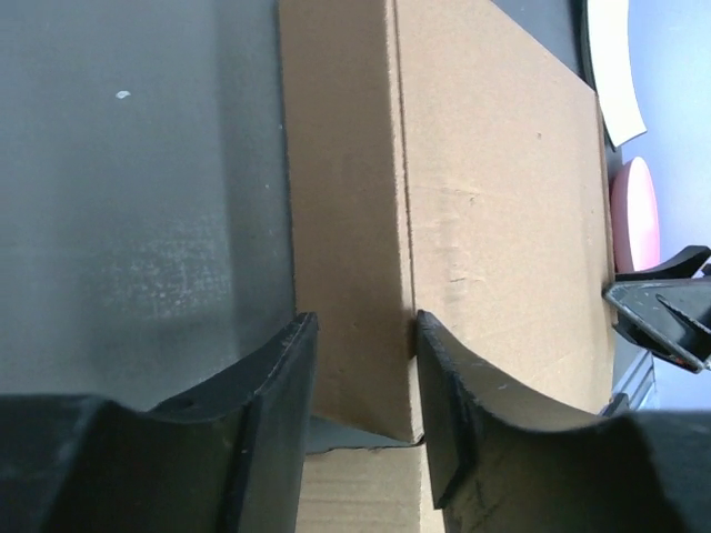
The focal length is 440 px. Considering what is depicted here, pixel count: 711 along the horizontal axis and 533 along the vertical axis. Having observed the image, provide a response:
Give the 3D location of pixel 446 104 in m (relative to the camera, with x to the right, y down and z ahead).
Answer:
(0.033, -0.063, 0.169)

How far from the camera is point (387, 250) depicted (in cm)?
14.7

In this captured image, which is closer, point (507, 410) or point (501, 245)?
point (507, 410)

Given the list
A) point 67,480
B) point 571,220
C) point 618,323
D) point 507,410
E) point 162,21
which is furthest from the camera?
point 618,323

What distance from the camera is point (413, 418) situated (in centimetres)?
14.3

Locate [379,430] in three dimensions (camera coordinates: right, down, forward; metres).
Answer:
(0.006, 0.056, 0.150)

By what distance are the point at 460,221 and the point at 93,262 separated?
0.425ft

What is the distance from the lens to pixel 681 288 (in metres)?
0.313

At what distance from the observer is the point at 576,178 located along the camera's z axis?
0.950 ft

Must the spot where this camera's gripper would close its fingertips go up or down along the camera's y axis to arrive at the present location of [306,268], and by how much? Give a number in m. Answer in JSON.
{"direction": "up", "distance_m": 0.019}

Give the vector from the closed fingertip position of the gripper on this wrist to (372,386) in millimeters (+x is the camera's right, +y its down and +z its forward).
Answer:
(3, 23, 3)

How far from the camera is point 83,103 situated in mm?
132

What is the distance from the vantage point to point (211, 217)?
0.161 meters

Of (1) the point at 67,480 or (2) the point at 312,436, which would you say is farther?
(2) the point at 312,436

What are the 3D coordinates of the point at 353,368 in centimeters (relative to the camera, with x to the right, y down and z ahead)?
(-0.3, 3.7, 15.8)

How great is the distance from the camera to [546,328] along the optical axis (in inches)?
9.46

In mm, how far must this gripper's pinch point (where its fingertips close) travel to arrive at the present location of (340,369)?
24

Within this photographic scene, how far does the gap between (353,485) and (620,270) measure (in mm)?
513

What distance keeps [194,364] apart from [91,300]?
4.0cm

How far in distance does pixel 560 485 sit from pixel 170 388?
0.135m

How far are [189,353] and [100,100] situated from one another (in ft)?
0.287

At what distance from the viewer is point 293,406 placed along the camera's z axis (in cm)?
10.3

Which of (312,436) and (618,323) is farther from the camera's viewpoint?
(618,323)

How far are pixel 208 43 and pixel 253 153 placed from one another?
0.142 feet

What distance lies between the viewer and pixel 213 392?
0.081 metres

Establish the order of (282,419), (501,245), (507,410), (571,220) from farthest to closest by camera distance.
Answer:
(571,220)
(501,245)
(282,419)
(507,410)

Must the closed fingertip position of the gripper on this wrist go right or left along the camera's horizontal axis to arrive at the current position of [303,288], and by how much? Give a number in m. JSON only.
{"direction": "left", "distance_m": 0.024}
